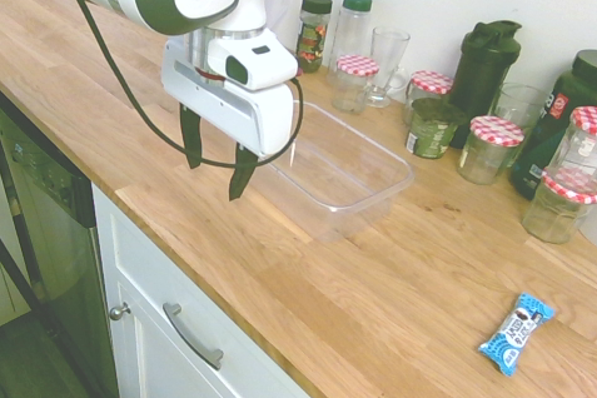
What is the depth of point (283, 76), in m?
0.502
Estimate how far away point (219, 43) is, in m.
0.495
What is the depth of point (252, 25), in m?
0.497
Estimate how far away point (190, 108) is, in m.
0.616
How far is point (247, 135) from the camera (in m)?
0.543
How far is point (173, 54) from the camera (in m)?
0.590
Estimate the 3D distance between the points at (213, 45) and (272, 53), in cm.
6.1
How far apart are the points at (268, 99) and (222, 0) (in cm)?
11.0
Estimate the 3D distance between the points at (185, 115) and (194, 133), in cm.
2.5
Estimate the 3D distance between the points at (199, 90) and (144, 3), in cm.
18.4
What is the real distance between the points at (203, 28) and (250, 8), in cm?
7.3
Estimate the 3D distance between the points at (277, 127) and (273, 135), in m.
0.010
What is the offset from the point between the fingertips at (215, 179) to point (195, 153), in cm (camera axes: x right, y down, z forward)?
-2.8, -3.6, 0.7
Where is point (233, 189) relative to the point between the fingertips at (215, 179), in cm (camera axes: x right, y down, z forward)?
2.5, 1.4, -4.1
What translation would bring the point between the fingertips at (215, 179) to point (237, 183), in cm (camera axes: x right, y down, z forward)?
3.0, 0.6, -5.2
